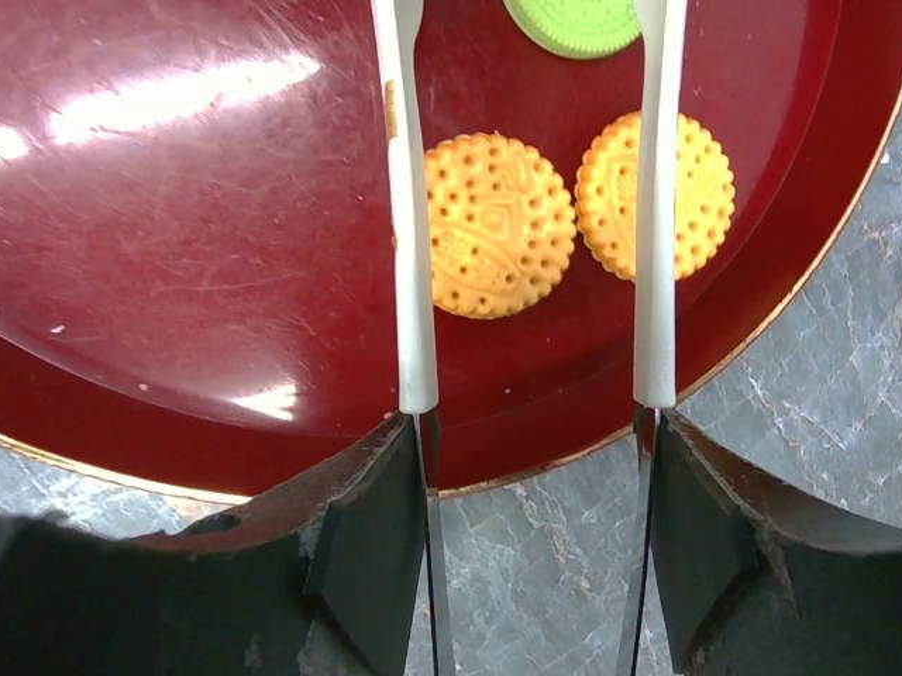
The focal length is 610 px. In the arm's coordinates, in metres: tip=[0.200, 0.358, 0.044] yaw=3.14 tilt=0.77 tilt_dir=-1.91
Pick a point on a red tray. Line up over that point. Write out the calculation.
Red tray: at (171, 249)
Where the gripper would land: (505, 379)
Error right in the picture ≈ -0.084 m
Error up in the picture ≈ 0.038 m
Picture right, in the arm's axes = (cos(yaw), sin(yaw)) = (cos(3.14), sin(3.14)) = (-1.000, 0.002)
Picture up, in the arm's axes = (-sin(yaw), cos(yaw)) = (-0.002, -1.000)
Move = error right × picture right + error up × picture up = -0.084 × (-1.000, 0.002) + 0.038 × (-0.002, -1.000) = (0.084, -0.038) m
Goal = tip + move = (0.200, 0.358) + (0.084, -0.038) = (0.284, 0.320) m
Distance to move = √(0.084² + (-0.038)²) = 0.092 m
Lined up to begin with (within 0.02 m)? 0.092 ≥ 0.02, so no
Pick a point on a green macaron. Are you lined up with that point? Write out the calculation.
Green macaron: at (582, 28)
Where the gripper would land: (505, 379)
Error right in the picture ≈ 0.019 m
Error up in the picture ≈ 0.095 m
Picture right, in the arm's axes = (cos(yaw), sin(yaw)) = (cos(3.14), sin(3.14)) = (-1.000, 0.002)
Picture up, in the arm's axes = (-sin(yaw), cos(yaw)) = (-0.002, -1.000)
Move = error right × picture right + error up × picture up = 0.019 × (-1.000, 0.002) + 0.095 × (-0.002, -1.000) = (-0.019, -0.095) m
Goal = tip + move = (0.200, 0.358) + (-0.019, -0.095) = (0.181, 0.263) m
Distance to move = √((-0.019)² + (-0.095)²) = 0.097 m
Lined up (within 0.02 m)? 0.097 ≥ 0.02, so no
